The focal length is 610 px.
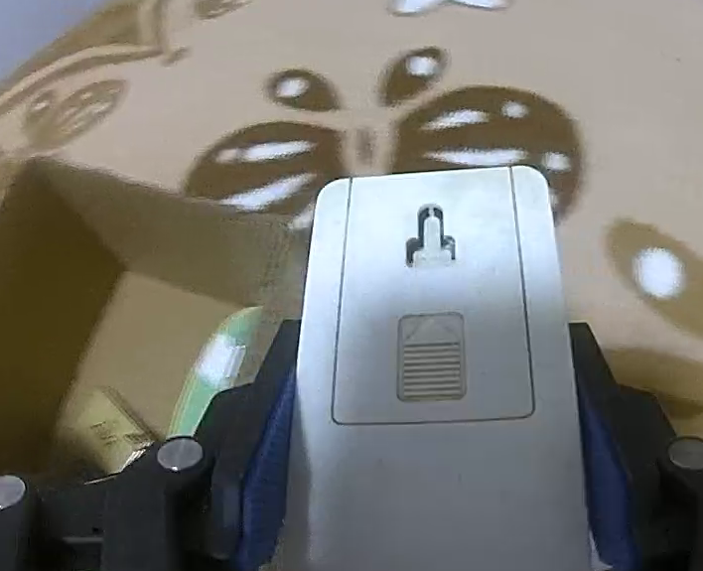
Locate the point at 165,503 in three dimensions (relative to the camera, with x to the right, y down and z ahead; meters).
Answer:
(-0.024, 0.028, 0.073)

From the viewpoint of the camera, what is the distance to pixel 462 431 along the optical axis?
0.302 ft

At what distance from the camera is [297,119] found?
376mm

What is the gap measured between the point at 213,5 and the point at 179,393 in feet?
1.154

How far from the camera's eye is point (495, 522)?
3.33 inches

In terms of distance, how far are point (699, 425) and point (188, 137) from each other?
1.141 feet

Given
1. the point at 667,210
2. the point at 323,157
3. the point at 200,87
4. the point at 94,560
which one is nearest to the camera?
the point at 94,560

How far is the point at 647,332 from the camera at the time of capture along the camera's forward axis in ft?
0.908

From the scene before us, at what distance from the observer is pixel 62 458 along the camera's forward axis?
11.77 inches

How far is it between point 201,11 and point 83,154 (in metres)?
0.177

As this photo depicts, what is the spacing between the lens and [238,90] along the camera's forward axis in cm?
40.6

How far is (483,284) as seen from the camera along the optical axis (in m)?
0.105

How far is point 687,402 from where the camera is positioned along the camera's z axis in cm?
25.7

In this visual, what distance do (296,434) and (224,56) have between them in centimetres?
39.7

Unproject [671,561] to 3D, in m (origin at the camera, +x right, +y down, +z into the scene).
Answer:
(0.038, 0.036, 0.063)

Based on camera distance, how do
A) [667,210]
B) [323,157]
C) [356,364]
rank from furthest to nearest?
[323,157] → [667,210] → [356,364]

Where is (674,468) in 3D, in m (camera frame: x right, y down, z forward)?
(0.041, 0.026, 0.071)

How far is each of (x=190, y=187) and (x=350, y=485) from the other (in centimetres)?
31.0

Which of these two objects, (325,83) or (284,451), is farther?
(325,83)

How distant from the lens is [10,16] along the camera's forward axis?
1.048 metres

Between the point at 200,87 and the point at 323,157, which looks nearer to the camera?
the point at 323,157

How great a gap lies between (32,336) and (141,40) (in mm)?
316

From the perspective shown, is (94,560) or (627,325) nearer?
(94,560)
